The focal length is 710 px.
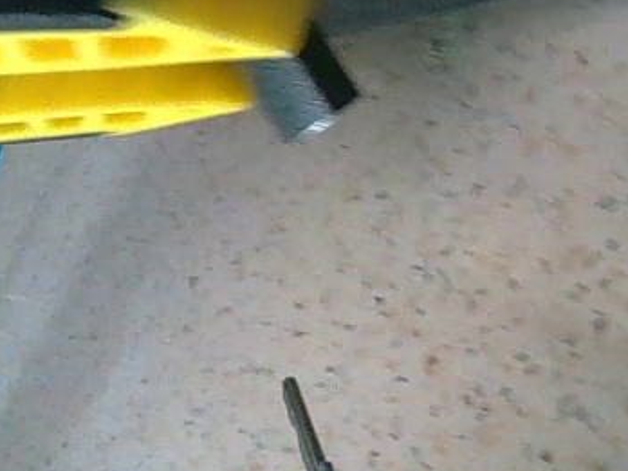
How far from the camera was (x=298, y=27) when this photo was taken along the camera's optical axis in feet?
0.400

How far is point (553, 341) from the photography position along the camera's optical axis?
123 millimetres

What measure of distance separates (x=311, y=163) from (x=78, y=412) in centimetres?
15.9

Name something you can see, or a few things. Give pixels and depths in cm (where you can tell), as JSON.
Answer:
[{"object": "key", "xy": [304, 435]}, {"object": "padlock", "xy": [300, 98], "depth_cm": 12.9}]

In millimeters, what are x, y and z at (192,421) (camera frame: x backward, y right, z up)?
(-214, -37, -57)

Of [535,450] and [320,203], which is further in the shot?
[320,203]

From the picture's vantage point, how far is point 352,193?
0.597ft

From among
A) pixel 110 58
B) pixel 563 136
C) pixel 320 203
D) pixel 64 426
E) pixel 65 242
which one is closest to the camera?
pixel 110 58

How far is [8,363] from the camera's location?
0.389m

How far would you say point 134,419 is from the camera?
246mm

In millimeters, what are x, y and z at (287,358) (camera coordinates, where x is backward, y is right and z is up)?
(-184, -7, -32)

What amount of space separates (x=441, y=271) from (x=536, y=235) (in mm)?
24

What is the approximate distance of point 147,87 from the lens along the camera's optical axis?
0.451ft

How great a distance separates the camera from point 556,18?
144 mm

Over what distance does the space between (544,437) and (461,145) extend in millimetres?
66

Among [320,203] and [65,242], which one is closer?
[320,203]

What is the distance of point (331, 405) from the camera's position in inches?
6.50
